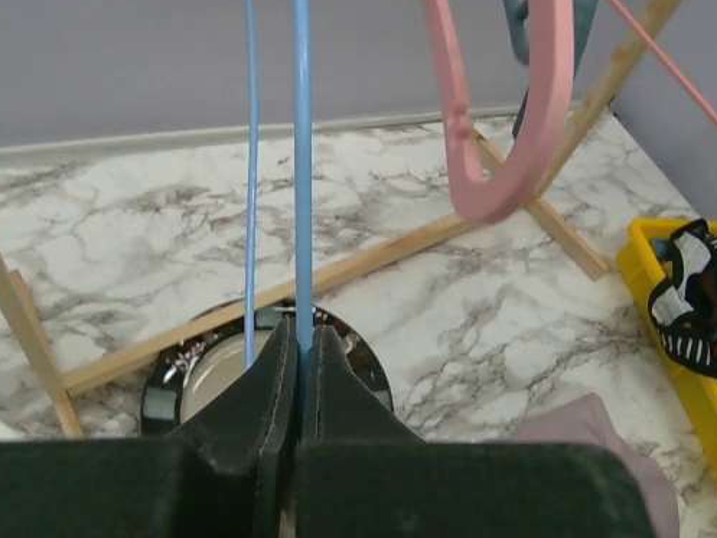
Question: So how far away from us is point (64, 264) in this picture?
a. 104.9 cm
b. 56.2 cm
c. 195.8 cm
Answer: b.

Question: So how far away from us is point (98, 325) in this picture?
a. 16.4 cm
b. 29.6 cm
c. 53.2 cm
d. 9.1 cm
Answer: c.

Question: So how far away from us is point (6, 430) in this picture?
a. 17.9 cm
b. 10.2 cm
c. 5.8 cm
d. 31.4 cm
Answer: d.

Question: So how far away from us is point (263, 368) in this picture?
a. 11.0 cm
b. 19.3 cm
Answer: a.

